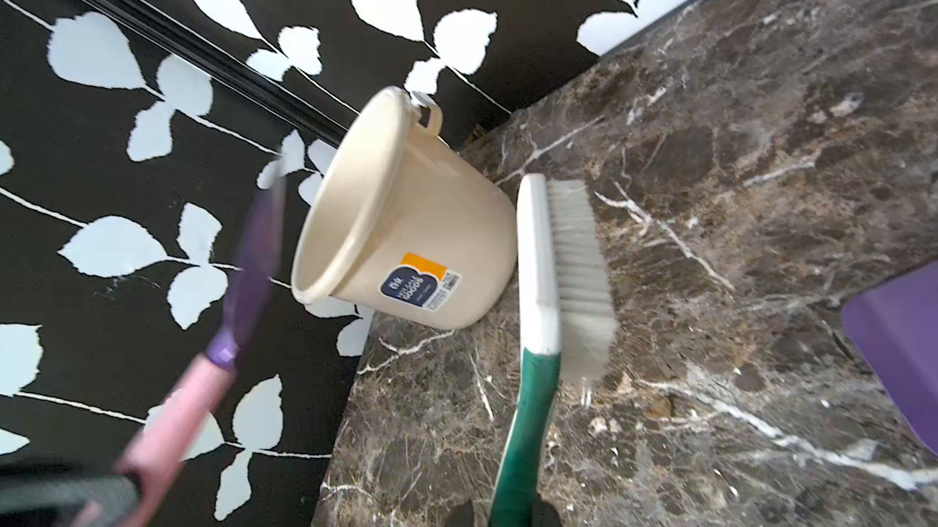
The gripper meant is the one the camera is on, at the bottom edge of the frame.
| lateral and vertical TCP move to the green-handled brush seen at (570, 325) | right: 2cm and up: 2cm |
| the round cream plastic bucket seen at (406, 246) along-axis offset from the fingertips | 28cm |
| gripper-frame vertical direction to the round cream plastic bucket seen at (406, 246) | down |
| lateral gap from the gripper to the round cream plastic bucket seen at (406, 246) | left: 8cm |
